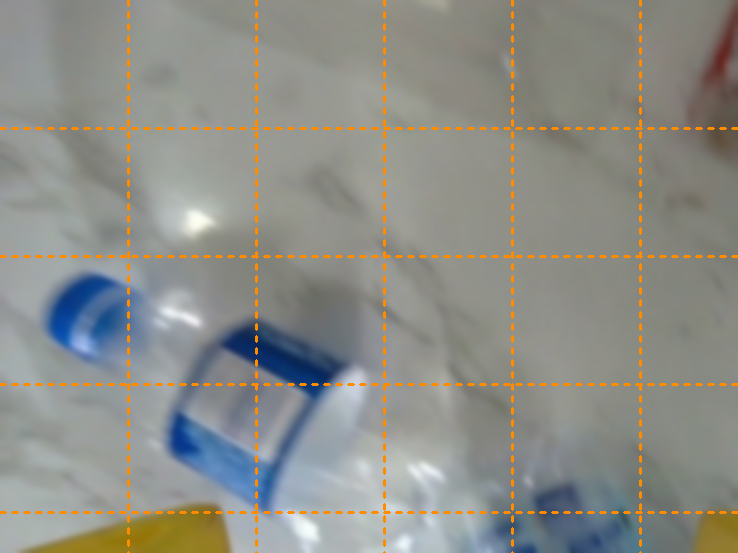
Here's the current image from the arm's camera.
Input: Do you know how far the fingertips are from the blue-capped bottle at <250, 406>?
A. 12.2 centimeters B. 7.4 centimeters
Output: A
